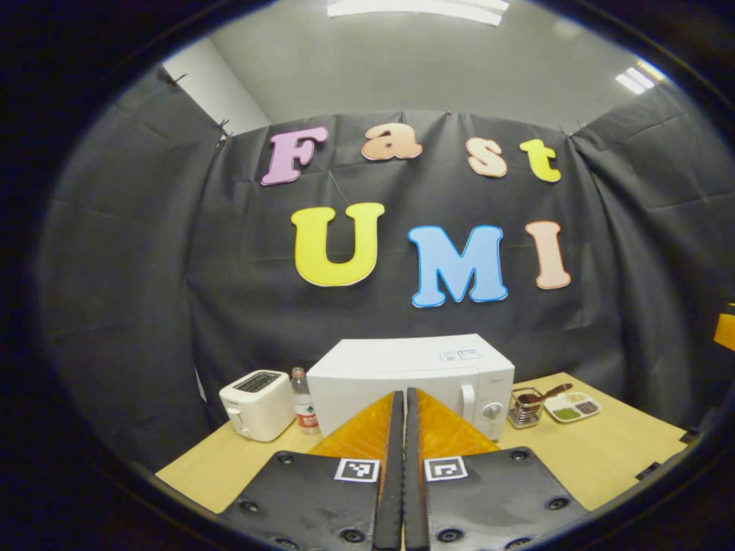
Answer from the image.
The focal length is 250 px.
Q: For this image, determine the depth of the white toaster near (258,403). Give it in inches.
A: It's roughly 19.7 inches from the lens.
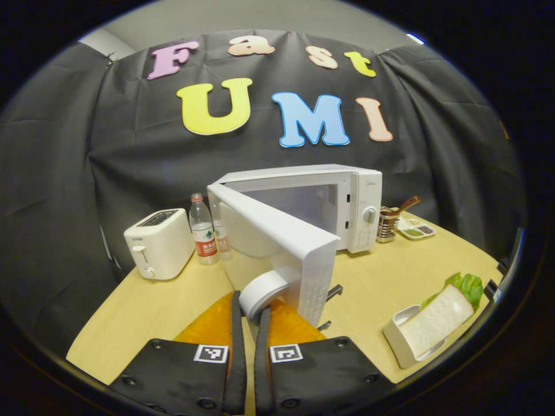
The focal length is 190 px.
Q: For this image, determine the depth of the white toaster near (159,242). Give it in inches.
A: It's roughly 15.8 inches from the lens.
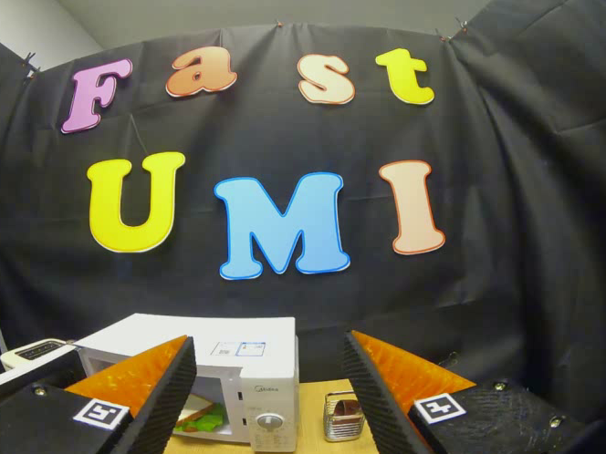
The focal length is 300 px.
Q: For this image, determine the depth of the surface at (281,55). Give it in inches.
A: It's roughly 32.1 inches from the lens.
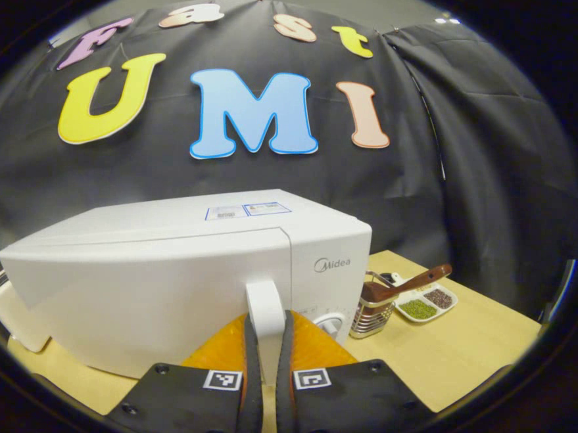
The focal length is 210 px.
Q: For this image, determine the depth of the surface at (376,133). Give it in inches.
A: It's roughly 26.6 inches from the lens.
